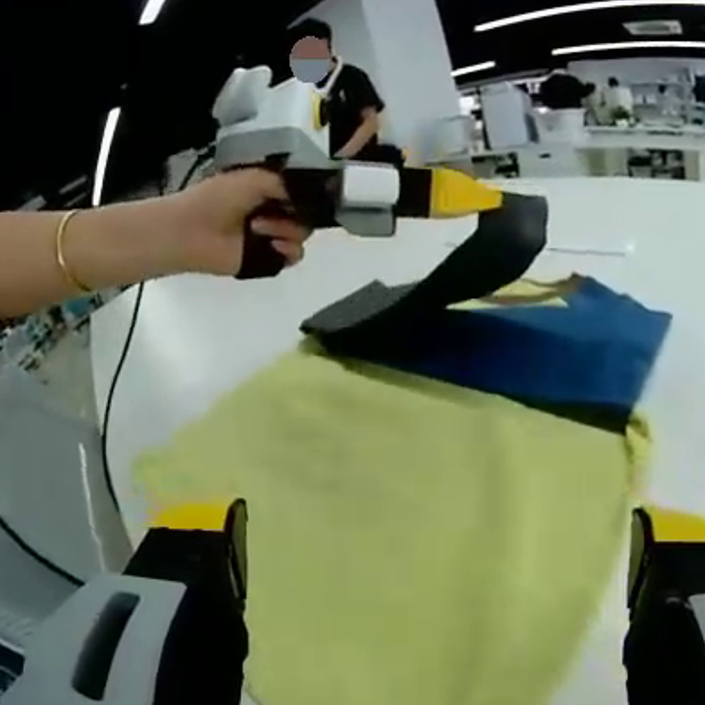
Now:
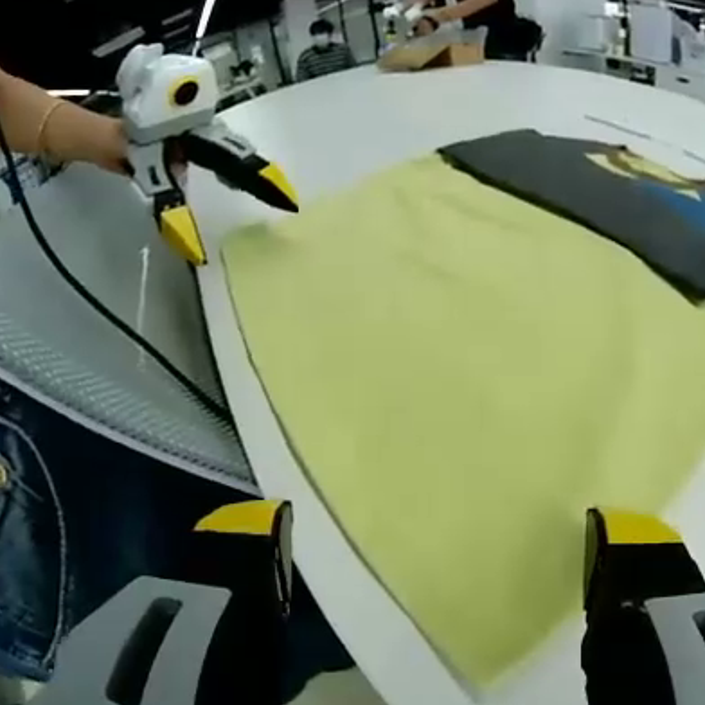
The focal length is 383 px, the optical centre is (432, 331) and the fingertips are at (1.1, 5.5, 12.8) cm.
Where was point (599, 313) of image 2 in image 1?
[472, 484]
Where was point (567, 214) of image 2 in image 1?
[432, 375]
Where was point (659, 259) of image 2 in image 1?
[530, 394]
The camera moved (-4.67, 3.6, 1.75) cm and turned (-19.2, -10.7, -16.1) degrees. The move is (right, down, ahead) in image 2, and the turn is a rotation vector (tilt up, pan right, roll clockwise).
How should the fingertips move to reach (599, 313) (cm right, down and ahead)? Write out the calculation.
Match in image 1: (472, 484)
Lens distortion: too large to triangulate
Depth ≈ 19.7 cm
Right of the camera ≈ 9.3 cm
Down from the camera ≈ -1.0 cm
From the fingertips = (right, down, depth) - fingertips = (9.3, -1.0, 19.7) - (1.1, 5.5, 12.8) = (8.2, -6.5, 6.9) cm
Is that point where the fingertips would close? no
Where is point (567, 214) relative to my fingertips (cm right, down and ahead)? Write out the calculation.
Match in image 1: (432, 375)
Lens distortion: too large to triangulate
Depth ≈ 27.2 cm
Right of the camera ≈ 10.4 cm
Down from the camera ≈ -9.0 cm
From the fingertips = (right, down, depth) - fingertips = (10.4, -9.0, 27.2) - (1.1, 5.5, 12.8) = (9.3, -14.5, 14.4) cm
Is that point where the fingertips would close? no
